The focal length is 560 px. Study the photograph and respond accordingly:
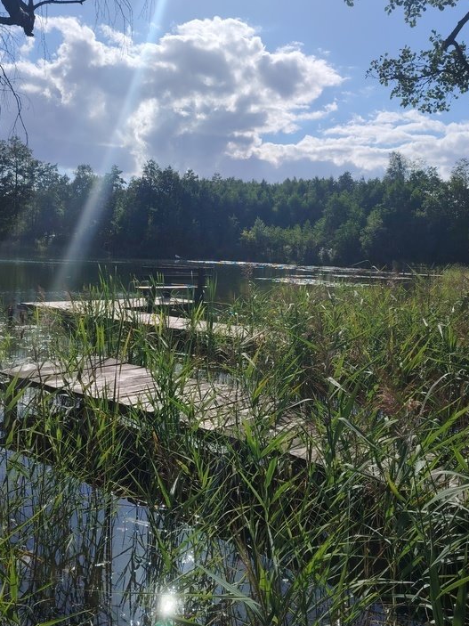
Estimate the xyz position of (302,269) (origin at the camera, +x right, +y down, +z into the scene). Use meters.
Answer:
(4.74, -3.09, 39.04)

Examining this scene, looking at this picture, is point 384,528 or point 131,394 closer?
point 384,528

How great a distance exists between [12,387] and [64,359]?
891mm

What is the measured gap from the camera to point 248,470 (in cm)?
300

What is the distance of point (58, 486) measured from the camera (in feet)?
9.33

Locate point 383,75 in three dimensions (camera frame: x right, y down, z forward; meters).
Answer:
(3.11, -4.98, 11.52)

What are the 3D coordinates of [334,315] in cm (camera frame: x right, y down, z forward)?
(110, 3, 614)

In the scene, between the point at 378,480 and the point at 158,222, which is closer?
the point at 378,480

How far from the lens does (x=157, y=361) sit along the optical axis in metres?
3.68

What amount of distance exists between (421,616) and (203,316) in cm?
480

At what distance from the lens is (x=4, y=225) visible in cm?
5674

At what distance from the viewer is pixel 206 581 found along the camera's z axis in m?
2.43

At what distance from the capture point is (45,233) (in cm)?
6715

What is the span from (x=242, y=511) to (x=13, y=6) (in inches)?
135

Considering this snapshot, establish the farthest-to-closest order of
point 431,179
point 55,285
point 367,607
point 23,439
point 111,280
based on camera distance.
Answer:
point 431,179
point 55,285
point 111,280
point 23,439
point 367,607

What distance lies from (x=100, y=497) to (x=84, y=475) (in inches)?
5.8

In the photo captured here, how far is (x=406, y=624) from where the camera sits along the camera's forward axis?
233cm

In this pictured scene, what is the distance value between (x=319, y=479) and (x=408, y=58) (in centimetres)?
1084

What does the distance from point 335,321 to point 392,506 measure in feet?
12.1

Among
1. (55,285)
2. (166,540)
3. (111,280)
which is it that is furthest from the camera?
(55,285)

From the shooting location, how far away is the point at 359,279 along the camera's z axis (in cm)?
1566

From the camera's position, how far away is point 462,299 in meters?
6.16

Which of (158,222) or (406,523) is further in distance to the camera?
(158,222)
